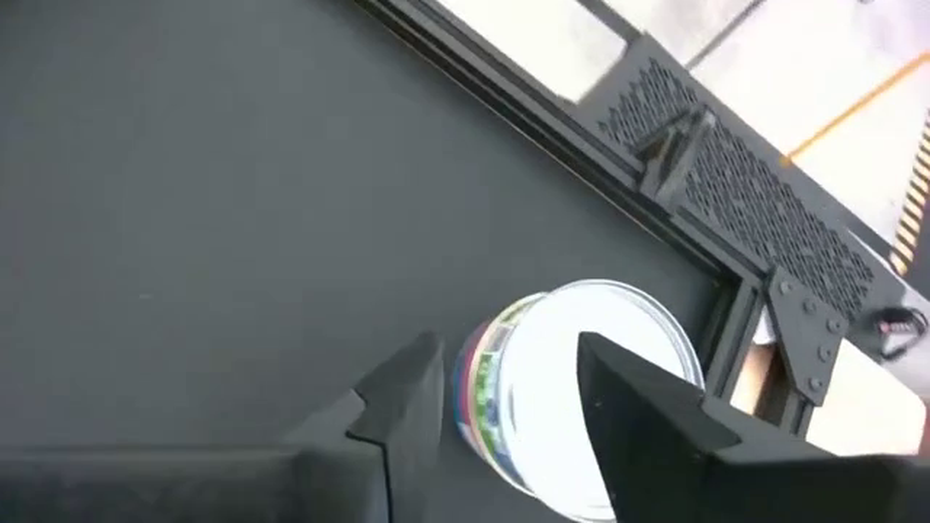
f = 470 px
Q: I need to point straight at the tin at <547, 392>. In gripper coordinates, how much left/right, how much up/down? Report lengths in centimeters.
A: Right by 1.7 cm, then down by 4.3 cm
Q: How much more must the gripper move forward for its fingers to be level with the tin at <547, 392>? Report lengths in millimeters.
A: 41 mm
